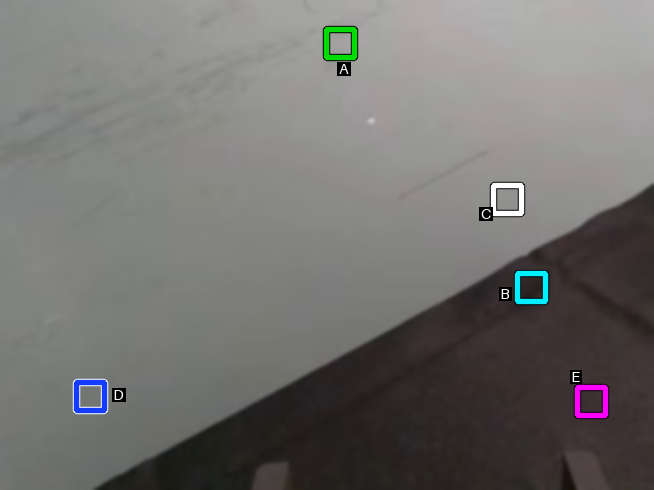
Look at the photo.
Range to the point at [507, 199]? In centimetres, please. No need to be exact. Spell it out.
Seventy-five centimetres
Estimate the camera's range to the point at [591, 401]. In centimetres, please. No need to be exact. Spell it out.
Thirty-one centimetres
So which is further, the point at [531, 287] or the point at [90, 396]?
The point at [90, 396]
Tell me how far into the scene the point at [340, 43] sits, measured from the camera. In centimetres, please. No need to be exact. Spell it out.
Sixty-five centimetres
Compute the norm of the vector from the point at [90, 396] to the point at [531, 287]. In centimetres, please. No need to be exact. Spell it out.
Forty-eight centimetres
